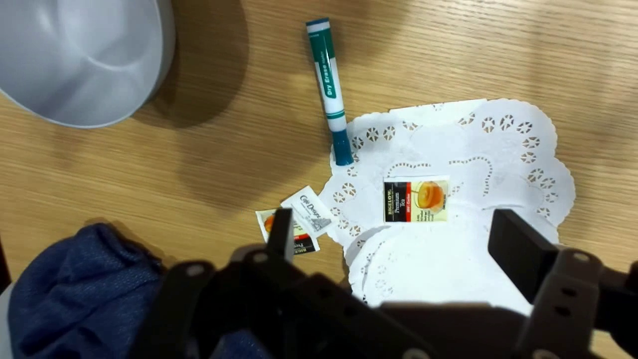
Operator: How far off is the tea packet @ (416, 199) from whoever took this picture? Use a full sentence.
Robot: The tea packet @ (416, 199) appears at a camera distance of 382 millimetres.
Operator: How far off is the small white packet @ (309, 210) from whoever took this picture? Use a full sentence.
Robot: The small white packet @ (309, 210) appears at a camera distance of 401 millimetres.
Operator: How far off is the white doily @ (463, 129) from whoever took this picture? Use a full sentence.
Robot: The white doily @ (463, 129) appears at a camera distance of 344 millimetres.
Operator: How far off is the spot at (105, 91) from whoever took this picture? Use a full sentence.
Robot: The spot at (105, 91) appears at a camera distance of 343 millimetres.
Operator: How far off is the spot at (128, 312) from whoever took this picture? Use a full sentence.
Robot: The spot at (128, 312) appears at a camera distance of 402 millimetres.
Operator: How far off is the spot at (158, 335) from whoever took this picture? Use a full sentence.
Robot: The spot at (158, 335) appears at a camera distance of 83 millimetres.
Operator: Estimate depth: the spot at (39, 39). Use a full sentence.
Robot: In this image, the depth of the spot at (39, 39) is roughly 331 millimetres.
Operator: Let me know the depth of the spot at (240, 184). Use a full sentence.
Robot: The spot at (240, 184) has a depth from the camera of 398 millimetres.
